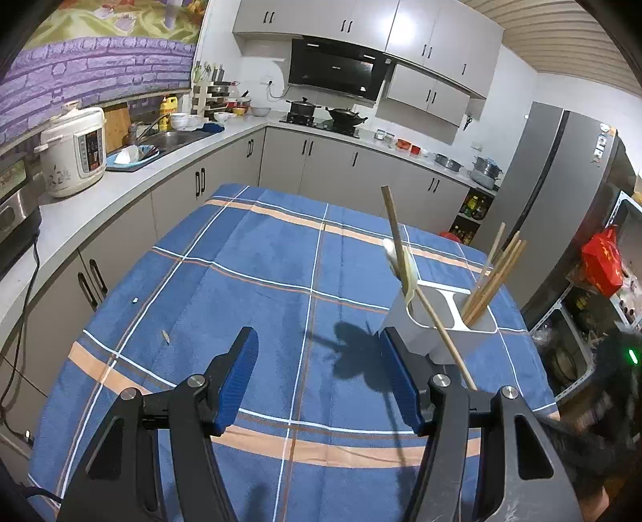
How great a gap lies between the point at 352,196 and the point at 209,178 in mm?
1377

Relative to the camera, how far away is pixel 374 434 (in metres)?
0.23

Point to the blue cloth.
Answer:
(240, 289)

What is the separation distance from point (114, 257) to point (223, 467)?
0.70 m

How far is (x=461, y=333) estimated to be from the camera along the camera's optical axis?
0.26 metres

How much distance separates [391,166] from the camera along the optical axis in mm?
1966

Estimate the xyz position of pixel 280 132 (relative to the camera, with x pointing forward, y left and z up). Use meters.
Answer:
(1.848, 0.334, 1.145)

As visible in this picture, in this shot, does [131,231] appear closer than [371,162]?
Yes

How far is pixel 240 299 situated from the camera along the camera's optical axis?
1.097 feet

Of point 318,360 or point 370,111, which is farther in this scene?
point 370,111

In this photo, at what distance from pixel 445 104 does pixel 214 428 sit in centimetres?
261.5

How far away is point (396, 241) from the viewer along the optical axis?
0.854 ft

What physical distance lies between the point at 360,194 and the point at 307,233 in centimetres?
180.5

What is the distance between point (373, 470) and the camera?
194 mm

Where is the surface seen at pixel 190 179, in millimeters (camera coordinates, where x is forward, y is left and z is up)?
(933, 569, 390)

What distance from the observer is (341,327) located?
342mm

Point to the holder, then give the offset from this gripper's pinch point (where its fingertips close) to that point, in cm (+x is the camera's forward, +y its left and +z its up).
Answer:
(450, 317), offset (14.7, -16.5, -2.8)

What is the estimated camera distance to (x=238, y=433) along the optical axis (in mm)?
200

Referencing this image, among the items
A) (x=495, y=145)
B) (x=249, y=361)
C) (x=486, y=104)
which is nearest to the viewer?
(x=249, y=361)
